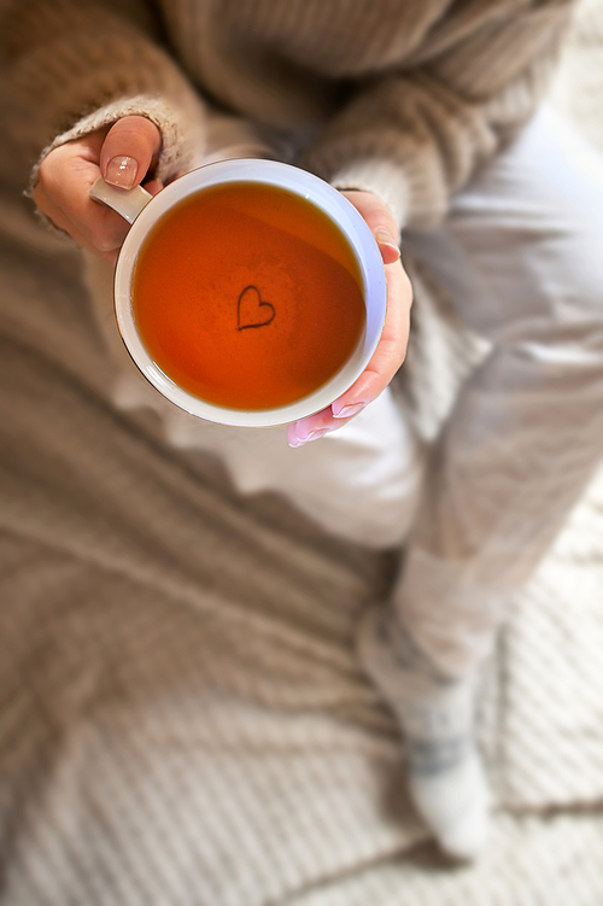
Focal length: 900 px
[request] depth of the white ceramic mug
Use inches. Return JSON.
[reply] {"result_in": 13.7}
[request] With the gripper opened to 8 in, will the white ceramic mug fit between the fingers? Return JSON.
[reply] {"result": true}
